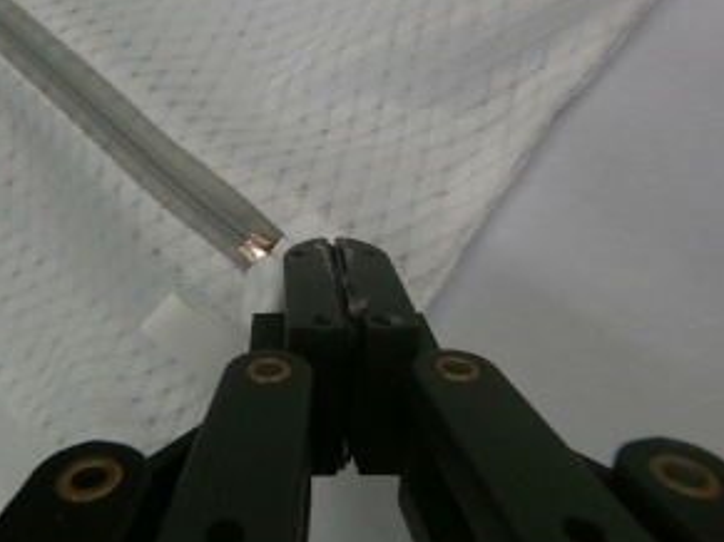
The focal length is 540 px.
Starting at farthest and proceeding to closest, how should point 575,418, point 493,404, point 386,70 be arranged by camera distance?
point 386,70, point 575,418, point 493,404

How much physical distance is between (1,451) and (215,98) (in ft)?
0.360

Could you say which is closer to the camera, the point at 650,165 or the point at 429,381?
the point at 429,381

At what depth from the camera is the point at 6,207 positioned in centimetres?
14.4

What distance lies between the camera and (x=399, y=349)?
7.3 cm

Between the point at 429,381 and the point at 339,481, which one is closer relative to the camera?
the point at 429,381

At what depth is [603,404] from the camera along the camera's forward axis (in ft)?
0.368

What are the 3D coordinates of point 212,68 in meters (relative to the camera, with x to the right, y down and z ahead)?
(-0.043, -0.058, 0.151)

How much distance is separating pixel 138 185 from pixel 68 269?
3.0 centimetres

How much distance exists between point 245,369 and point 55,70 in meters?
0.139

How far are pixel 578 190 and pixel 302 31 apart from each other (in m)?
0.087

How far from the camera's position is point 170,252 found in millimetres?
125

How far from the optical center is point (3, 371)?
0.129 metres

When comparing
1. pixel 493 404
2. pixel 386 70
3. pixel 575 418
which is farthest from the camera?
pixel 386 70

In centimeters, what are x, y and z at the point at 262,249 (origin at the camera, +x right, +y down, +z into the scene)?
(-2.2, -0.5, 11.8)

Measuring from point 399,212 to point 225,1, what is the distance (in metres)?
0.094

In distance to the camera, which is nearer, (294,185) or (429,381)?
(429,381)

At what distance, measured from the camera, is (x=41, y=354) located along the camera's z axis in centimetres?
12.7

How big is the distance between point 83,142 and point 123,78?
25 millimetres

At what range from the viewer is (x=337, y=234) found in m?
0.120

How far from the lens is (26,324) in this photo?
13.1 cm

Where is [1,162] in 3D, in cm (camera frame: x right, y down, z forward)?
(-10.7, -3.2, 14.9)

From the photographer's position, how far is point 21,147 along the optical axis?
5.87 inches
